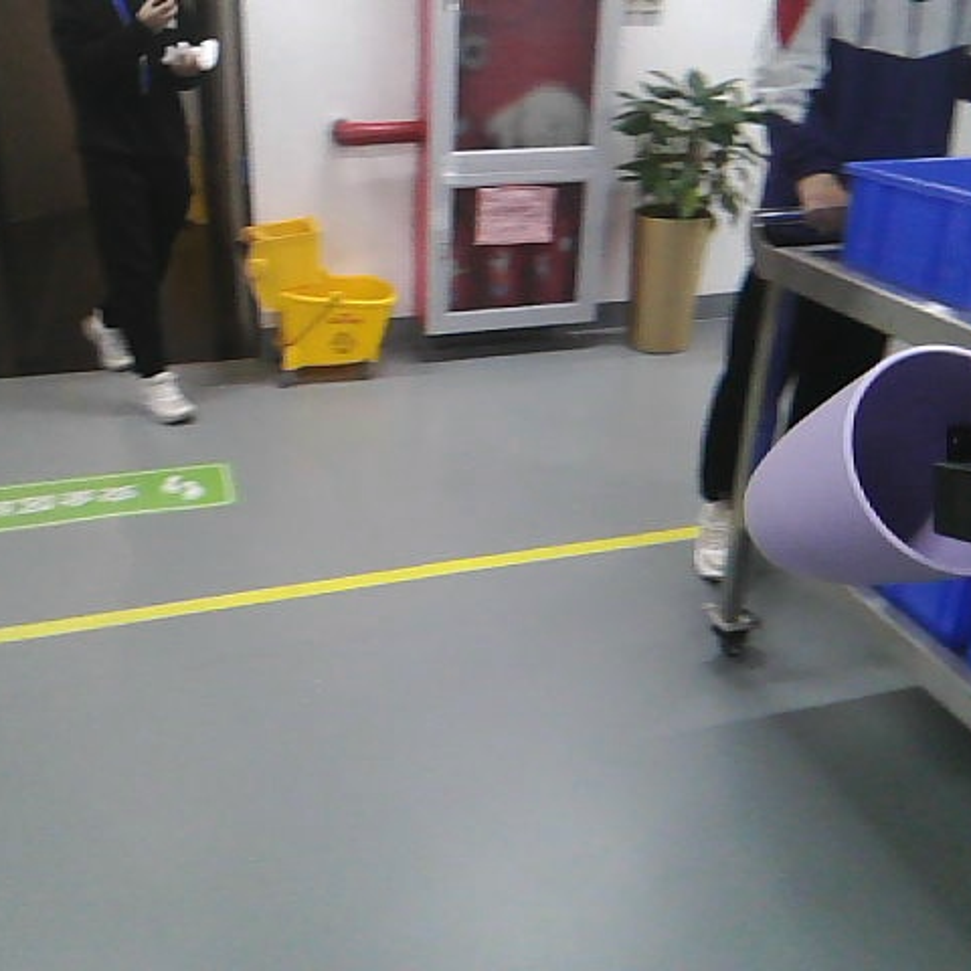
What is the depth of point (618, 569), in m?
2.422
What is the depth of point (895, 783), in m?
1.839
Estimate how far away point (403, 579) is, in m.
2.424
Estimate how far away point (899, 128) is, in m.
2.023
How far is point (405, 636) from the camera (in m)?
2.228
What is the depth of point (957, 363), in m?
0.341
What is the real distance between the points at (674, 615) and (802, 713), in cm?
36.0
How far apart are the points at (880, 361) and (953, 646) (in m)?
1.392
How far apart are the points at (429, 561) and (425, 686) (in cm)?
48.7
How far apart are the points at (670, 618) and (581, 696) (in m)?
0.328
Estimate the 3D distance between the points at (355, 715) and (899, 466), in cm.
167.6
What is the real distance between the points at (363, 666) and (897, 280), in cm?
126.7
